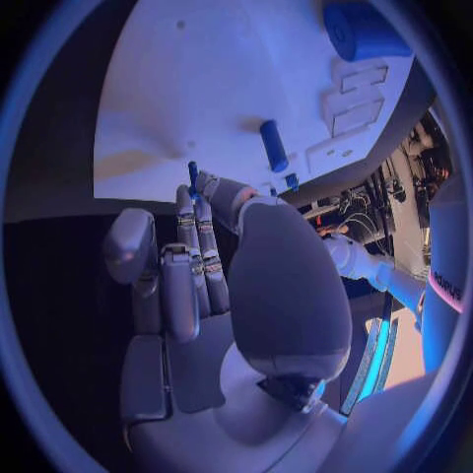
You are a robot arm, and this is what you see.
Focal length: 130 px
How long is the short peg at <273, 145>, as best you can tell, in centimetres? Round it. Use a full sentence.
The estimated length of the short peg at <273, 145> is 4 cm.

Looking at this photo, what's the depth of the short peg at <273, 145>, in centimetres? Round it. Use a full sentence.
Relative to the camera, the short peg at <273, 145> sits at a depth of 10 cm.

